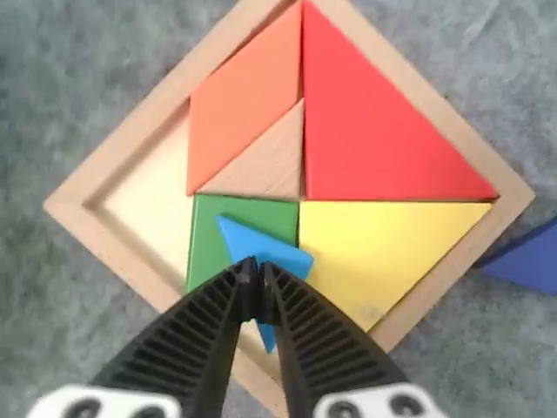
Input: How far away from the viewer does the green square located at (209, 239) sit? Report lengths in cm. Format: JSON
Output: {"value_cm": 13}
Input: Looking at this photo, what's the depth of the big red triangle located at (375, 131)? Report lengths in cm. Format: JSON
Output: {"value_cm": 14}
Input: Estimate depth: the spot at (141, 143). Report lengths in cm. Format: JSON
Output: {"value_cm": 13}
